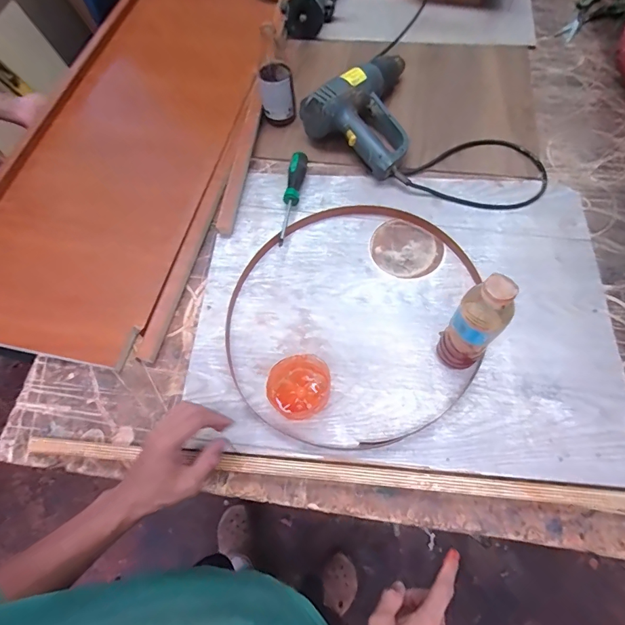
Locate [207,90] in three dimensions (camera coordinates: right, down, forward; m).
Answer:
(-0.200, -0.424, 0.761)

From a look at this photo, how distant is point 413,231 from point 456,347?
235mm

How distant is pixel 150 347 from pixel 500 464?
0.50 meters

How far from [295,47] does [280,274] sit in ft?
1.80

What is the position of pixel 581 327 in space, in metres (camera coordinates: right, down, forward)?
(0.382, 0.021, 0.567)

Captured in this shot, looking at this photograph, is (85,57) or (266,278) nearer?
(266,278)

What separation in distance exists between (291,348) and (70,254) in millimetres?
425

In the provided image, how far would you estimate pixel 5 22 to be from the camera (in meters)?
1.41

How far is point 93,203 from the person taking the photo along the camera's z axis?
0.72 m

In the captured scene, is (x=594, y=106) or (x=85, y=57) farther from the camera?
(x=85, y=57)

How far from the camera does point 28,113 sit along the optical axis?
2.667ft

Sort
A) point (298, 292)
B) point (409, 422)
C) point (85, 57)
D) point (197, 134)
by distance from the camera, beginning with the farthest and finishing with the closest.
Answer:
point (85, 57) > point (197, 134) > point (298, 292) > point (409, 422)

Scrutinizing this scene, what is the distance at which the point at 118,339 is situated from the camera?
0.60m

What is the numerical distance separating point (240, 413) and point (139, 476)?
15.7cm

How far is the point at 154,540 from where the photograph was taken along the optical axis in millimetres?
1234

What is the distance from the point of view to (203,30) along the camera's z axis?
2.940 ft

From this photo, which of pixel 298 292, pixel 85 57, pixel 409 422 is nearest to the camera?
pixel 409 422

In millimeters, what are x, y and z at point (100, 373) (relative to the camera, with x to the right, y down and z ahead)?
(-311, 90, 585)

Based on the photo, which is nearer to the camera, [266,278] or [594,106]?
[266,278]

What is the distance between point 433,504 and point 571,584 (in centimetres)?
97.1

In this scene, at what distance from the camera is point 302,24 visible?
0.86 m

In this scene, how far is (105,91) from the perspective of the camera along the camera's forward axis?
2.601ft

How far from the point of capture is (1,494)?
1297 mm
